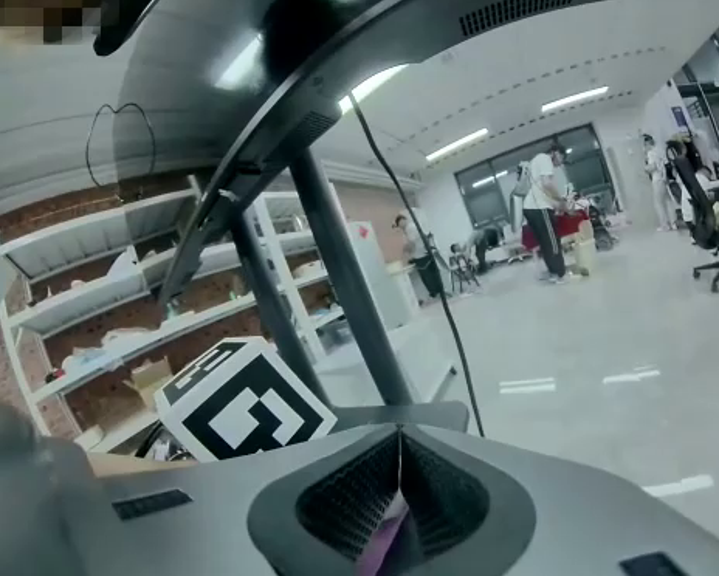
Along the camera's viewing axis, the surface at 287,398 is 11.5 cm out.
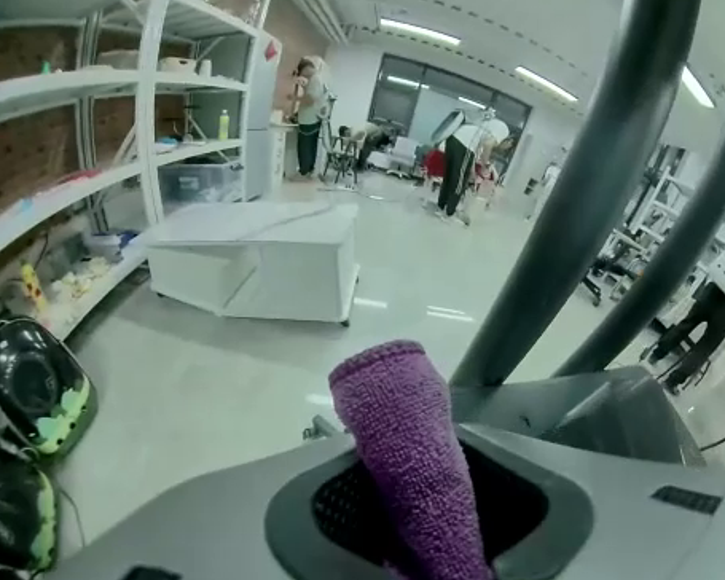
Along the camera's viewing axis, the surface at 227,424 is 72.2 cm out.
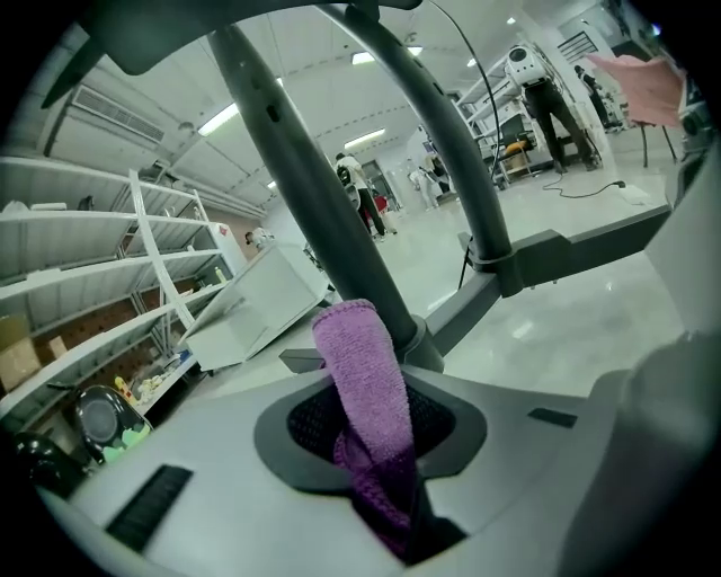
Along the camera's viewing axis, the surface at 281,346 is 76.3 cm out.
